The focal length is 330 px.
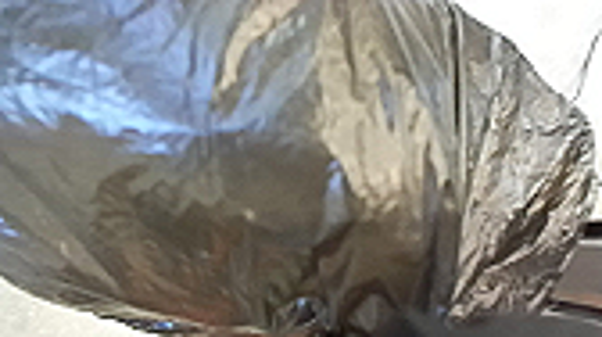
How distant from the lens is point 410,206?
11.5cm

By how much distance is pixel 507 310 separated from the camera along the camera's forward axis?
0.141 meters

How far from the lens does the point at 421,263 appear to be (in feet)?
0.389

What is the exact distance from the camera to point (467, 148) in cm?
12.2

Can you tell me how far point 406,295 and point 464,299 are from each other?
0.028 metres

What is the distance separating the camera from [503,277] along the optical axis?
13.5 cm

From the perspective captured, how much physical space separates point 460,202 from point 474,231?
14 millimetres

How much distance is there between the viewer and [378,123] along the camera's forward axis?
11.7 centimetres

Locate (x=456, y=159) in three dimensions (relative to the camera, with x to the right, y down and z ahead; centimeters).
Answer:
(5.7, -0.3, 12.0)

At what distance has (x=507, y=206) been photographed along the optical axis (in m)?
0.128

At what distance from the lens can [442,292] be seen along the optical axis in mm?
121

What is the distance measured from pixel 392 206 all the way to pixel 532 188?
6.8cm

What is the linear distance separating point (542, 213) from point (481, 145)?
0.150 feet

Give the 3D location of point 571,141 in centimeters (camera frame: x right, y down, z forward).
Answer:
(12.0, -1.2, 14.4)

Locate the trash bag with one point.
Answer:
[266,181]
